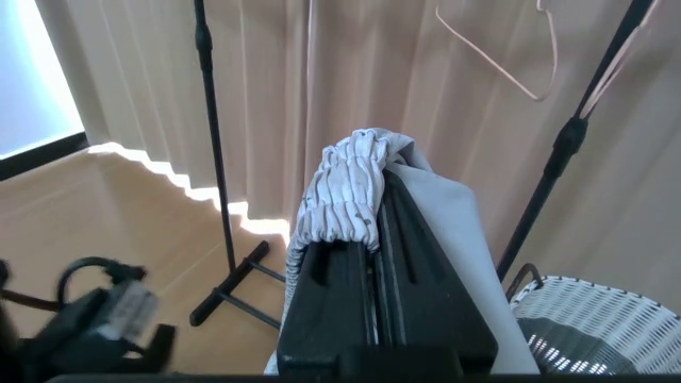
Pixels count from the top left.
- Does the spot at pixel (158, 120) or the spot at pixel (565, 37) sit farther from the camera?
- Probably the spot at pixel (158, 120).
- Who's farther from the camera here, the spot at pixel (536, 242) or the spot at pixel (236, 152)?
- The spot at pixel (236, 152) lies farther out.
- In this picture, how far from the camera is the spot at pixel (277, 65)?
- 39.6 in, roughly.
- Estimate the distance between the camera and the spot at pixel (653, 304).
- About 28.1 in from the camera.
